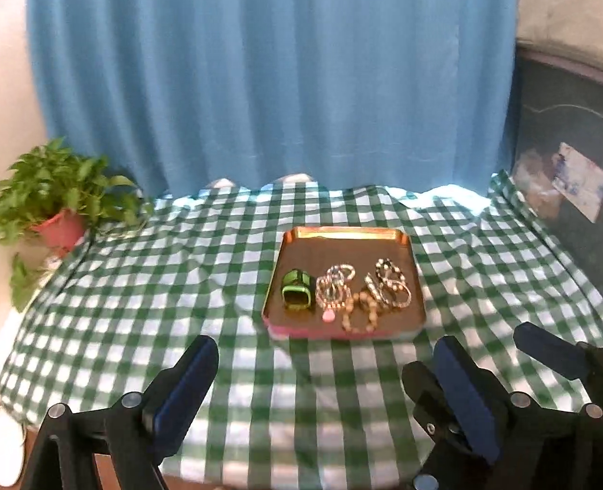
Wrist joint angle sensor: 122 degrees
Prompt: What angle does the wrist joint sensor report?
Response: The wrist joint sensor reports 122 degrees.

Prompt: I want to know how far the spot at <344, 36> is from the camera. [cm] Use a full sentence.
Response: The depth at the spot at <344, 36> is 47.6 cm.

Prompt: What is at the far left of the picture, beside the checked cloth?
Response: A leafy potted plant

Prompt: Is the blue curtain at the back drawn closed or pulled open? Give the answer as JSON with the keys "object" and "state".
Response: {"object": "blue curtain", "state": "closed"}

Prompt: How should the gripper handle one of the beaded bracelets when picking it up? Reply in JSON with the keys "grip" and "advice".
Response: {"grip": "gentle", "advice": "Pinch the band lightly, lift it slowly and check that it isn't tangled with the others."}

Prompt: Guess how far the copper tray located at <345, 238> is from the lens. [cm] Use a full sentence.
Response: In camera coordinates, the copper tray located at <345, 238> has a depth of 59.2 cm.

